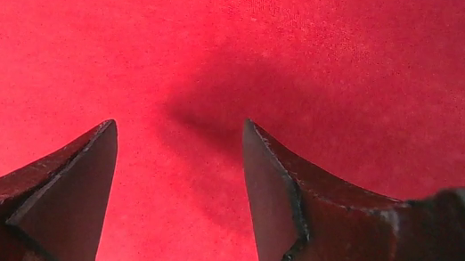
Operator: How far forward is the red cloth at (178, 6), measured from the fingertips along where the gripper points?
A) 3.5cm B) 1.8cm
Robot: A)
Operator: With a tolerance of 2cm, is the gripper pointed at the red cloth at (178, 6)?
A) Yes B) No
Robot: B)
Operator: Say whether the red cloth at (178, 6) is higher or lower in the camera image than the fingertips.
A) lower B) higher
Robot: B)
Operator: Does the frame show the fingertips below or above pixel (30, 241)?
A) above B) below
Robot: A)
